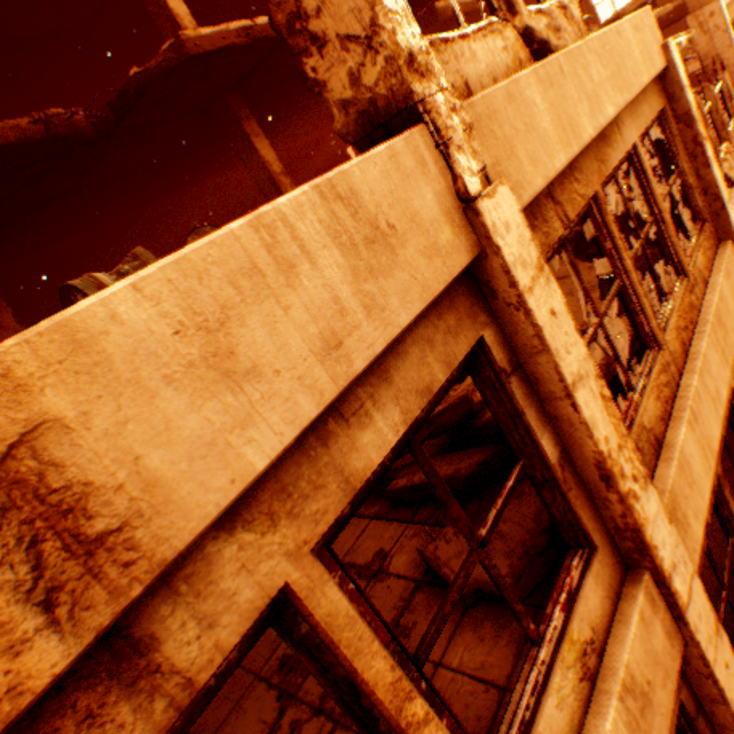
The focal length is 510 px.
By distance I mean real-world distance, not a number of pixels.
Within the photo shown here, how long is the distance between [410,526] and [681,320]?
3.32m

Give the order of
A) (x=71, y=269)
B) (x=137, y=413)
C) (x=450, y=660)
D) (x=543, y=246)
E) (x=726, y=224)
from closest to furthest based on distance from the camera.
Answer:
1. (x=137, y=413)
2. (x=543, y=246)
3. (x=450, y=660)
4. (x=726, y=224)
5. (x=71, y=269)

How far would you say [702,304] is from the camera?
525 centimetres

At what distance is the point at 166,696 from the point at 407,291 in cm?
152

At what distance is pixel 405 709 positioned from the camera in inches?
80.2

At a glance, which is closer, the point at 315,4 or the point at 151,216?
the point at 315,4

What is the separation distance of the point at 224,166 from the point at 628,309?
15.9 metres

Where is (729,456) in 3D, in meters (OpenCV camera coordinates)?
(3.98, 0.97, 5.37)

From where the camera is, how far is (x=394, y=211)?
215 centimetres

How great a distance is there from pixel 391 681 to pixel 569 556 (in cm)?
152

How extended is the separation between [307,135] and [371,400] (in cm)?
2093

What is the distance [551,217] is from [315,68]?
1.79m

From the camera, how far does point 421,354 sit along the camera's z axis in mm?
2328

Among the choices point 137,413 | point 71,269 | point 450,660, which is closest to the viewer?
point 137,413

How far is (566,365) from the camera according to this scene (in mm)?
2768

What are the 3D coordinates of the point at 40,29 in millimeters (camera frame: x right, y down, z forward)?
(-6533, -6857, 10450)

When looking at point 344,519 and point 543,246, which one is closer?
point 344,519

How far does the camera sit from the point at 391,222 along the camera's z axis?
2129mm

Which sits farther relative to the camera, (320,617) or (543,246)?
(543,246)

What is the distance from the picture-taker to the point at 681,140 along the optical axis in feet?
18.9

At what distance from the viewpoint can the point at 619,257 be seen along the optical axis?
406 cm

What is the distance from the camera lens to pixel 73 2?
32.9 feet

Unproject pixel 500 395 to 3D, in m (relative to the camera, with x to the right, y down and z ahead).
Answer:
(0.74, 0.15, 2.77)
